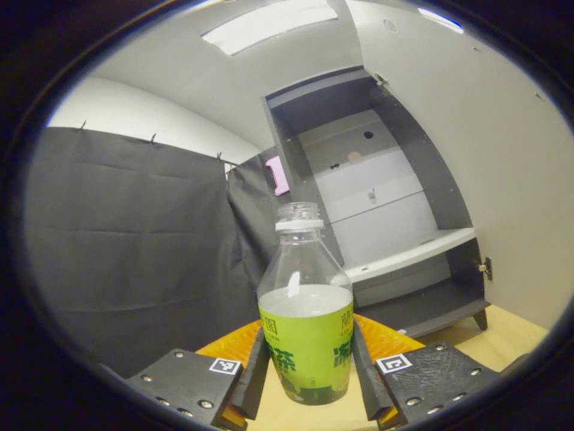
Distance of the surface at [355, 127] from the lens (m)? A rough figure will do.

0.69

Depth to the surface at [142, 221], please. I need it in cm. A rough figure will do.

78

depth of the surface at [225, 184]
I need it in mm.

1431

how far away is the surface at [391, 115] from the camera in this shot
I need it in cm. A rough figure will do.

51

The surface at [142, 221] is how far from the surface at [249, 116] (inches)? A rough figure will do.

86

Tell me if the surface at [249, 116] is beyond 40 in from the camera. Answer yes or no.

Yes

